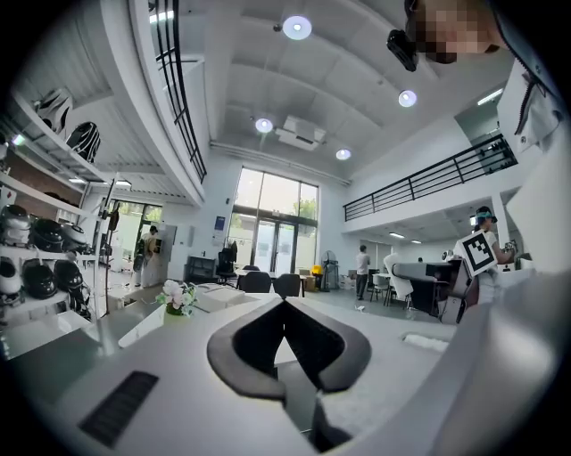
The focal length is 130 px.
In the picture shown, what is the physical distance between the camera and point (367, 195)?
483.2cm

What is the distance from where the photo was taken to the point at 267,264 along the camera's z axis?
15.798 feet

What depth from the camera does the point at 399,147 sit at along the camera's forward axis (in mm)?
3646

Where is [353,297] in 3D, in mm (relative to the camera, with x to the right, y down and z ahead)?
(2129, 2141, 3661)

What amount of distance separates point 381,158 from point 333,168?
219.7cm

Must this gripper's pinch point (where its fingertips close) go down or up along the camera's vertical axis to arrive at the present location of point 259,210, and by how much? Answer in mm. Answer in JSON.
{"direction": "up", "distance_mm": 748}

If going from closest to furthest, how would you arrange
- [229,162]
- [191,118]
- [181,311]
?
1. [181,311]
2. [191,118]
3. [229,162]

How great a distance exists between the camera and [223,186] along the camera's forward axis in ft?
14.63

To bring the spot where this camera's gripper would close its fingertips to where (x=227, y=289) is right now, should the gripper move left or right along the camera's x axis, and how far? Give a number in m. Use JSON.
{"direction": "left", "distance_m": 0.356}

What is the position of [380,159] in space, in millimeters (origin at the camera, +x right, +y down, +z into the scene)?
(3865, -2821, 4448)

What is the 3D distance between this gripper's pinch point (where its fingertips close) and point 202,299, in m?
0.68

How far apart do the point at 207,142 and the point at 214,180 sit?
4.563 feet

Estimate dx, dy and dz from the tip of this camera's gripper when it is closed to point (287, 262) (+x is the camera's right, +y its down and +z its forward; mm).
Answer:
(93, 1223, 4976)

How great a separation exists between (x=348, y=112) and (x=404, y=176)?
115.46 inches

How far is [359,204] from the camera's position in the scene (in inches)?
202.83

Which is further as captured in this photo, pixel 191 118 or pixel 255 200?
pixel 255 200

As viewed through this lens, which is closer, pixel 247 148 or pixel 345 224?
pixel 247 148

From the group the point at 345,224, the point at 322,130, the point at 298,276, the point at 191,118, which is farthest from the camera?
the point at 345,224

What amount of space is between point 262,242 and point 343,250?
11.630ft

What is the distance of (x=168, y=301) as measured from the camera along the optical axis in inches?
12.39

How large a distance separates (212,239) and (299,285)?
3303 mm

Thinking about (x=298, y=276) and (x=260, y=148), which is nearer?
(x=298, y=276)

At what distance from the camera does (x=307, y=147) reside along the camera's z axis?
460.8 centimetres

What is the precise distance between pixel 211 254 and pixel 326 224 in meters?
4.55

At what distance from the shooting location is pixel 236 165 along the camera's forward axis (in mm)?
4774

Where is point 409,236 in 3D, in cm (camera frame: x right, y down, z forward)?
(568.2, 33.5, 490.5)

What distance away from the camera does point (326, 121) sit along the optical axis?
4.08 m
